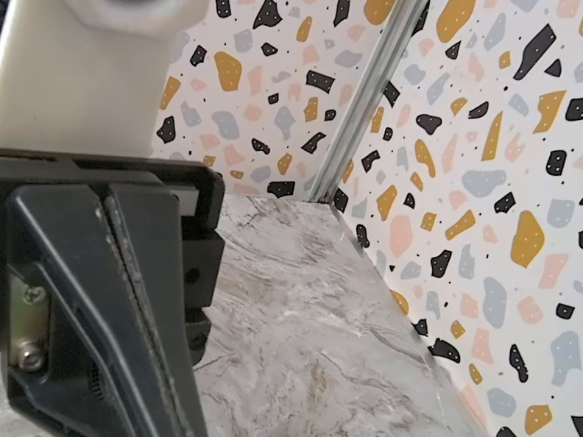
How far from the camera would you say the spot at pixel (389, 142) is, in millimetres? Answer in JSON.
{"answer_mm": 887}
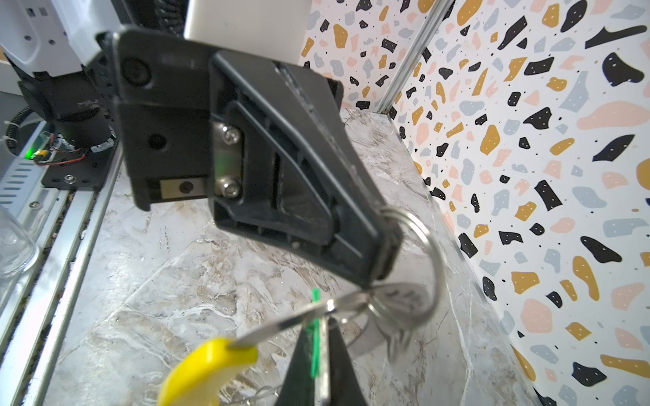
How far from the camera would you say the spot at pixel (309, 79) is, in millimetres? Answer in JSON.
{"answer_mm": 88}
